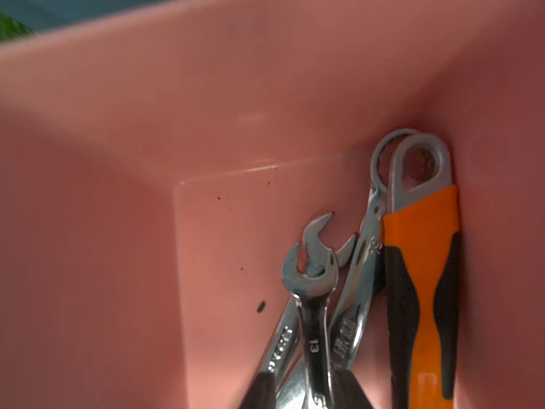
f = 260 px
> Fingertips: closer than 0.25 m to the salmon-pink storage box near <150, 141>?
Yes.
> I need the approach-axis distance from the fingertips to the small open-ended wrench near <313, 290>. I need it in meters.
Approx. 0.043 m.
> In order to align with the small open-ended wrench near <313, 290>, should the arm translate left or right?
Right.
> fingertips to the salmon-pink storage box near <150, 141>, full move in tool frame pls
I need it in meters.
0.057 m left / 0.072 m up / 0.051 m forward.
